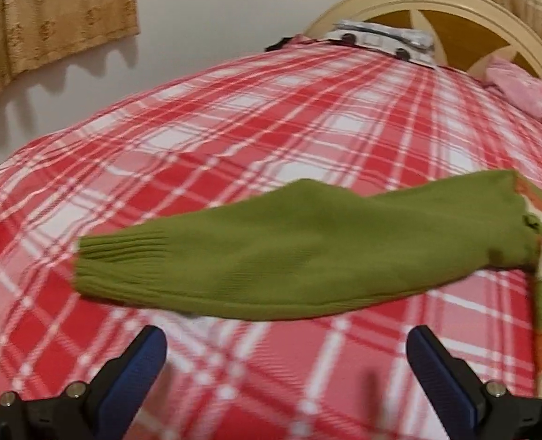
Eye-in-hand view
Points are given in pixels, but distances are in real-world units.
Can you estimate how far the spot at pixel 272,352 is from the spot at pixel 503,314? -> Roughly 17.3 cm
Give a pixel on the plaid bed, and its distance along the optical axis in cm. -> 245,137, 32.5 cm
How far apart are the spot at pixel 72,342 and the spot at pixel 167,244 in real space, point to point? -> Roughly 9.2 cm
